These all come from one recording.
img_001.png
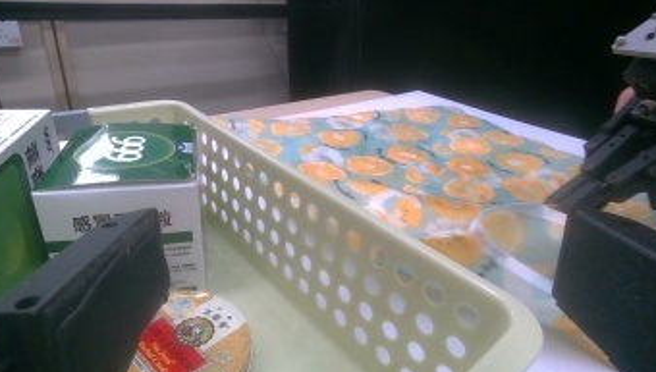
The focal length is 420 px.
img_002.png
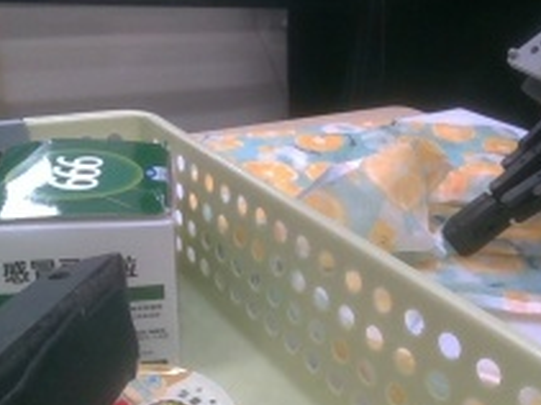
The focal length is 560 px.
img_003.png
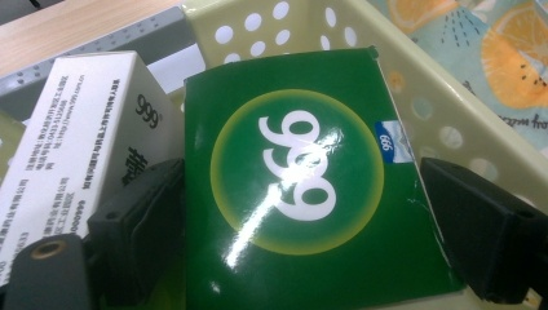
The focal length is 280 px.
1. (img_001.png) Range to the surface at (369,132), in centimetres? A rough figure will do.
Looking through the camera, the surface at (369,132) is about 52 cm away.
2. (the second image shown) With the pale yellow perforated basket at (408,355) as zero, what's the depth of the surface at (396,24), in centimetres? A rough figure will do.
The depth of the surface at (396,24) exceeds that of the pale yellow perforated basket at (408,355) by 121 cm.
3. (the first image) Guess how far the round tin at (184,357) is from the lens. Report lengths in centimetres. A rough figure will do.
Along the camera's viewing axis, the round tin at (184,357) is 18 cm out.
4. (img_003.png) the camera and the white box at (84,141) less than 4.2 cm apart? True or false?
false
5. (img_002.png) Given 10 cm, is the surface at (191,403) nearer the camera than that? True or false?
false
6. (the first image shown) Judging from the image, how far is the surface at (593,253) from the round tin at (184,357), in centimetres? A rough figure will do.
The surface at (593,253) and the round tin at (184,357) sit about 16 cm from each other.
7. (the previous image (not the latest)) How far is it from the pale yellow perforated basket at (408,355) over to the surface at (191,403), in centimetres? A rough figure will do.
A string stretched from the pale yellow perforated basket at (408,355) to the surface at (191,403) would measure 8 cm.
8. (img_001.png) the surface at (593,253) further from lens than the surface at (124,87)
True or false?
false
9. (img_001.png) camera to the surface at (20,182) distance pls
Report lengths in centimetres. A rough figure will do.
The surface at (20,182) has a depth from the camera of 20 cm.
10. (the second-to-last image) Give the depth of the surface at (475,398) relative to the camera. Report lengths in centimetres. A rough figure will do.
The surface at (475,398) lies at roughly 16 cm from the camera.
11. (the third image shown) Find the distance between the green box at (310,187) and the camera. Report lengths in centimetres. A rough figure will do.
The camera is separated from the green box at (310,187) by 8 cm.
